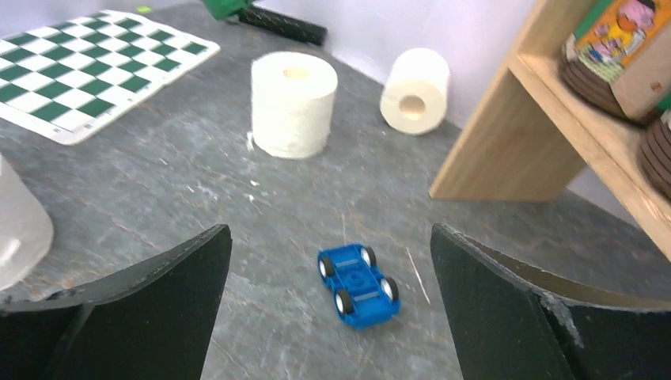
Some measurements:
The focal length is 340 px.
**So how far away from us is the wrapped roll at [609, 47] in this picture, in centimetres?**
24.4

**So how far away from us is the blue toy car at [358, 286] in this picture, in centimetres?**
34.0

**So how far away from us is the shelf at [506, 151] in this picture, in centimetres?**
41.9

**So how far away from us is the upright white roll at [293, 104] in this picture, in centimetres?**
41.6

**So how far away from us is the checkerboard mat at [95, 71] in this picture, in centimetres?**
53.7

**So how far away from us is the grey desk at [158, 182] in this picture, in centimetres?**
41.8

